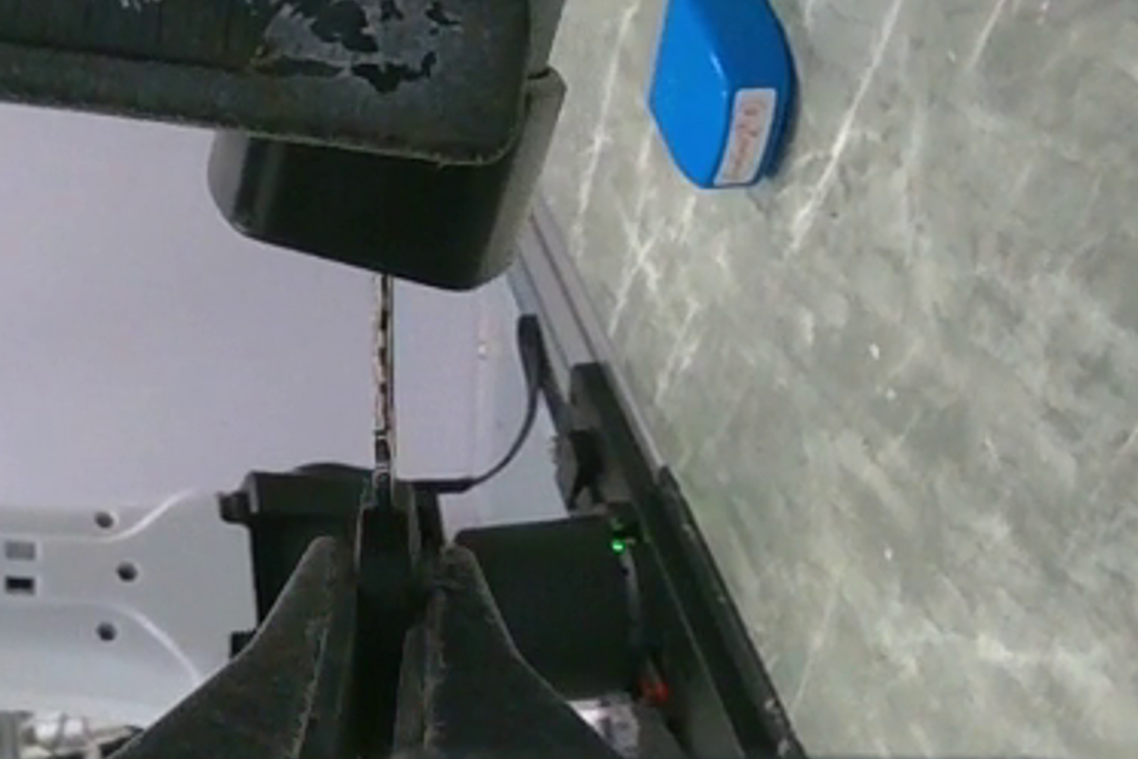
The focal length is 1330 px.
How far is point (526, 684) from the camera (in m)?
0.097
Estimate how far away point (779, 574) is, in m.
0.356
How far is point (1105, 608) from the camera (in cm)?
21.8
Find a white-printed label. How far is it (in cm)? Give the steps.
Pixel: (755, 105)
Endpoints: (737, 183), (760, 88)
Size in the image = sqrt((760 - 737)**2 + (183 - 88)**2) = 98 px
Real size ~ 2.5 cm
Distance = focal length * real size / size in the image = 1330 * 2.5 / 98 = 33.9 cm
